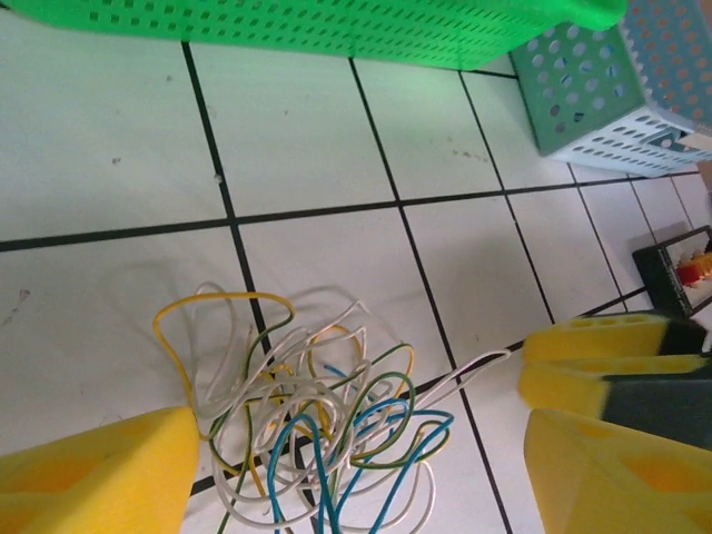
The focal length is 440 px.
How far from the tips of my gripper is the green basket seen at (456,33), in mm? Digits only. 240
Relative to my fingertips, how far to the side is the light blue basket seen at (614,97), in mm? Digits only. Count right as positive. +173
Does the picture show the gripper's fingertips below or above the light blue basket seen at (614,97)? below
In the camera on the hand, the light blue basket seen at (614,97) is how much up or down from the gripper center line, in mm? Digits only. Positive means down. -46
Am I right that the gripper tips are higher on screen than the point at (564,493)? yes
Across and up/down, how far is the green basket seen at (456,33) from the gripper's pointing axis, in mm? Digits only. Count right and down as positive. [+57, -82]
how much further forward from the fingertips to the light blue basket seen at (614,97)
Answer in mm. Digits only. 247
